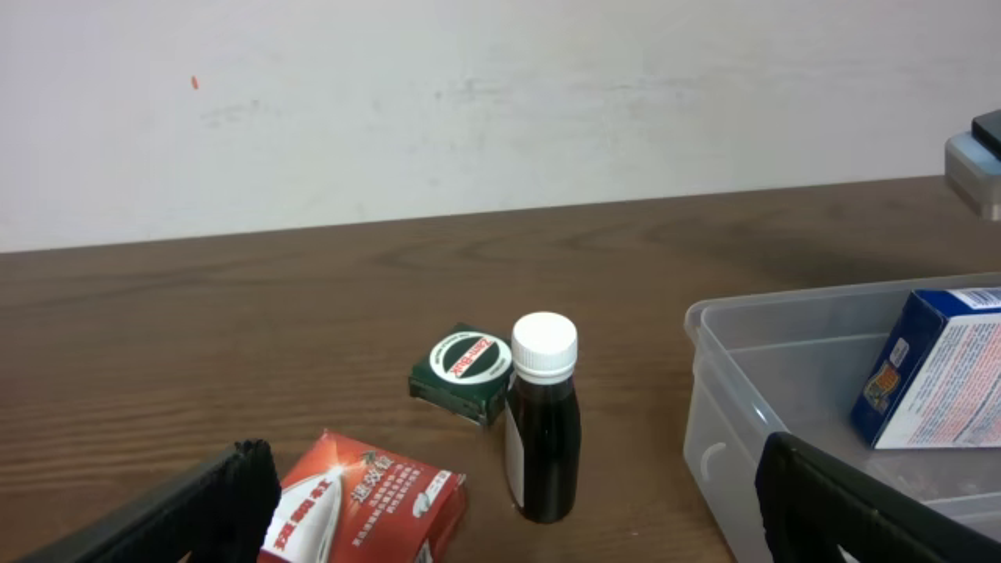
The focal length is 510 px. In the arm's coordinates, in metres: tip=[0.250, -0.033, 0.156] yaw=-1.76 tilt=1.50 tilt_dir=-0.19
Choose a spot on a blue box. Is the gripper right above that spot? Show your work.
Blue box: pixel (929, 399)
Going straight down, the gripper lands: below the image
Offset right in the image: about 0.231 m
Offset up in the image: about 0.138 m
Image right, in the arm's axes = (cos(yaw), sin(yaw)) = (cos(-1.76), sin(-1.76)) = (-0.188, -0.982)
Image up, in the arm's axes = (-sin(yaw), cos(yaw)) = (0.982, -0.188)
Move = offset right * image right + offset up * image up = 0.231 * (-0.188, -0.982) + 0.138 * (0.982, -0.188) = (0.092, -0.253) m
Target = tip + move = (0.250, -0.033) + (0.092, -0.253) = (0.342, -0.286) m
Distance to move = sqrt(0.092^2 + (-0.253)^2) = 0.269 m
Lined up (within 0.02 m)? 0.269 >= 0.02, so no
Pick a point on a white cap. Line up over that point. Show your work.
White cap: pixel (543, 338)
Going straight down, the gripper lands: below the image
Offset right in the image: about 0.018 m
Offset up in the image: about 0.118 m
Image right, in the arm's axes = (cos(yaw), sin(yaw)) = (cos(-1.76), sin(-1.76)) = (-0.188, -0.982)
Image up, in the arm's axes = (-sin(yaw), cos(yaw)) = (0.982, -0.188)
Move = offset right * image right + offset up * image up = 0.018 * (-0.188, -0.982) + 0.118 * (0.982, -0.188) = (0.112, -0.040) m
Target = tip + move = (0.250, -0.033) + (0.112, -0.040) = (0.362, -0.073) m
Distance to move = sqrt(0.112^2 + (-0.040)^2) = 0.119 m
Lined up already (within 0.02 m)? 0.119 >= 0.02, so no
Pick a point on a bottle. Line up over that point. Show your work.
Bottle: pixel (543, 412)
Going straight down, the gripper lands: below the image
Offset right in the image: about 0.018 m
Offset up in the image: about 0.107 m
Image right, in the arm's axes = (cos(yaw), sin(yaw)) = (cos(-1.76), sin(-1.76)) = (-0.188, -0.982)
Image up, in the arm's axes = (-sin(yaw), cos(yaw)) = (0.982, -0.188)
Move = offset right * image right + offset up * image up = 0.018 * (-0.188, -0.982) + 0.107 * (0.982, -0.188) = (0.102, -0.038) m
Target = tip + move = (0.250, -0.033) + (0.102, -0.038) = (0.352, -0.071) m
Distance to move = sqrt(0.102^2 + (-0.038)^2) = 0.109 m
Lined up already (within 0.02 m)? 0.109 >= 0.02, so no
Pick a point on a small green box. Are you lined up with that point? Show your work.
Small green box: pixel (460, 376)
Going straight down, the gripper lands: below the image
Offset right in the image: about -0.029 m
Offset up in the image: about 0.192 m
Image right, in the arm's axes = (cos(yaw), sin(yaw)) = (cos(-1.76), sin(-1.76)) = (-0.188, -0.982)
Image up, in the arm's axes = (-sin(yaw), cos(yaw)) = (0.982, -0.188)
Move = offset right * image right + offset up * image up = -0.029 * (-0.188, -0.982) + 0.192 * (0.982, -0.188) = (0.194, -0.008) m
Target = tip + move = (0.250, -0.033) + (0.194, -0.008) = (0.444, -0.041) m
Distance to move = sqrt(0.194^2 + (-0.008)^2) = 0.194 m
Lined up (within 0.02 m)? 0.194 >= 0.02, so no
